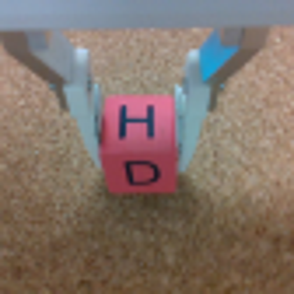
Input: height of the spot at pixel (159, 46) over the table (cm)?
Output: 0.0 cm
